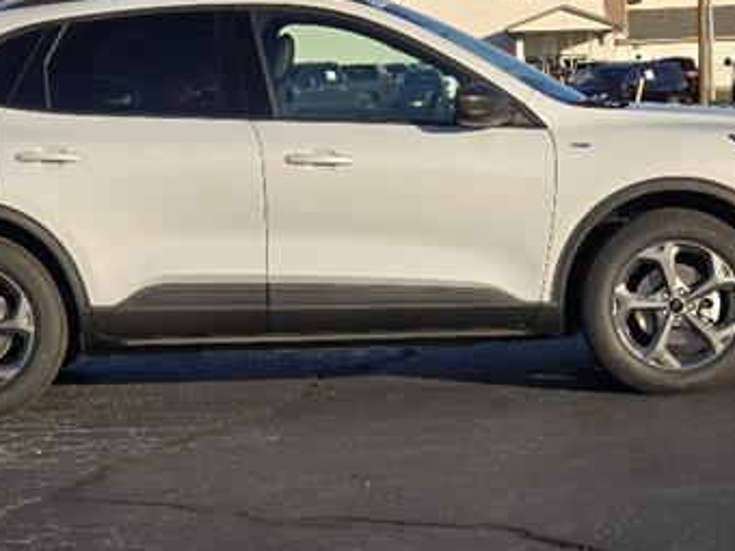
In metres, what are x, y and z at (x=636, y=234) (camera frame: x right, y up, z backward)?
(1.11, 0.17, -6.58)

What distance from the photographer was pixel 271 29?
22.0 ft

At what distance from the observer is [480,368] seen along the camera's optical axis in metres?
7.58

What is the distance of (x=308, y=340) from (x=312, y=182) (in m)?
0.68

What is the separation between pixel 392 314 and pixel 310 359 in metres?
1.44

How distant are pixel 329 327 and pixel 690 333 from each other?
5.01 ft

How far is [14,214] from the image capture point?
258 inches

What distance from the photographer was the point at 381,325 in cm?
663

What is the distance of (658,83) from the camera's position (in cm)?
4646

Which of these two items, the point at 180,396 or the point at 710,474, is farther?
the point at 180,396

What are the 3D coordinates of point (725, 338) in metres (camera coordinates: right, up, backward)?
(1.49, -0.26, -6.69)

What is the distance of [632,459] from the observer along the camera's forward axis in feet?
19.2

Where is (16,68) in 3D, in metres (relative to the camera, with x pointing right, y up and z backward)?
(-1.52, 0.90, -6.71)

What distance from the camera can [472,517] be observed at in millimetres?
5233

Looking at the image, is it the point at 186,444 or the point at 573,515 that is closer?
the point at 573,515

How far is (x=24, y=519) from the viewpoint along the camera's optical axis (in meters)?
5.35

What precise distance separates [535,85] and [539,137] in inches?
12.1

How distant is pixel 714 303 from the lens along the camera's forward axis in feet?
22.0

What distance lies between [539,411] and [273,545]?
1.94 m

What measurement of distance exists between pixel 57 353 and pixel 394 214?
1551 mm

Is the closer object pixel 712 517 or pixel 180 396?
pixel 712 517
